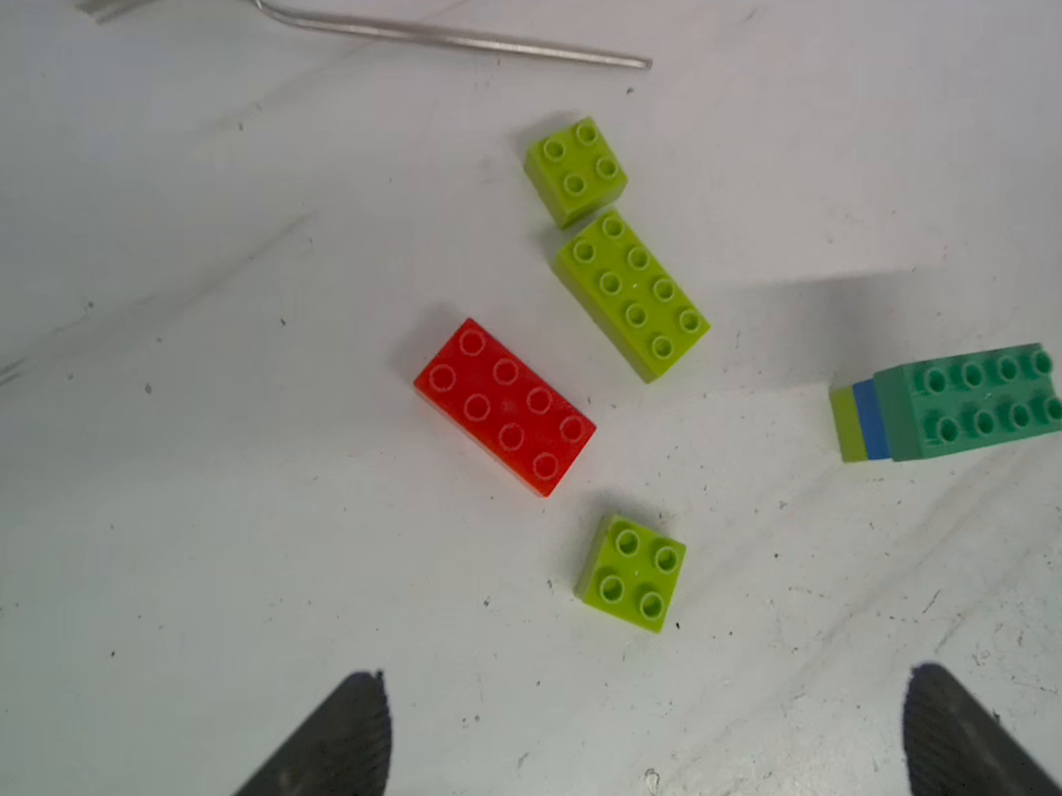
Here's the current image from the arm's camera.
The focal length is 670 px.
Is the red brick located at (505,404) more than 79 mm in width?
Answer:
Nope
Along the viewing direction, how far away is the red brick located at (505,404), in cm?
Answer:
25.3 cm
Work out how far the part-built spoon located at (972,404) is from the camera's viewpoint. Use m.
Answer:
0.249 m
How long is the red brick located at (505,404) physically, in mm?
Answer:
64 mm
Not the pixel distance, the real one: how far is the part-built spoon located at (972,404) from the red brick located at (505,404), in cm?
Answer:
17.4 cm
